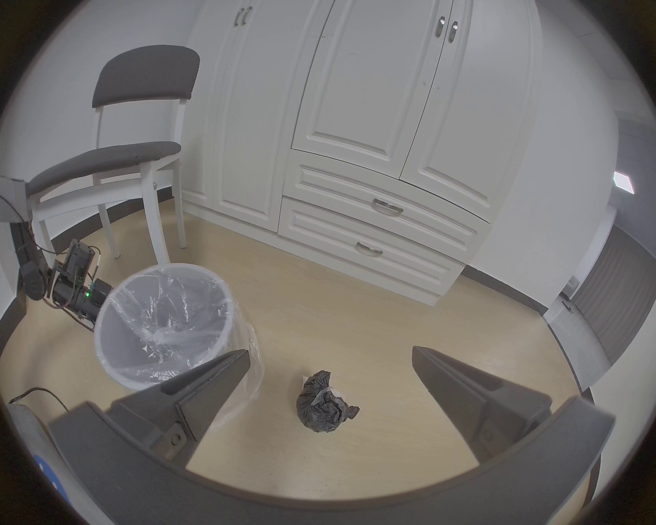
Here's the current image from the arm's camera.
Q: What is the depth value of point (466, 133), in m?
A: Its depth is about 0.396 m.
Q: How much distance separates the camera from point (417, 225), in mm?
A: Roughly 587 mm from the viewpoint.
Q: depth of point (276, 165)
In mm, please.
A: 617 mm.
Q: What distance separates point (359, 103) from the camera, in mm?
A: Around 445 mm.
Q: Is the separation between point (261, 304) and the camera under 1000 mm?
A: yep
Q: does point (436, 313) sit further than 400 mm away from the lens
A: yep
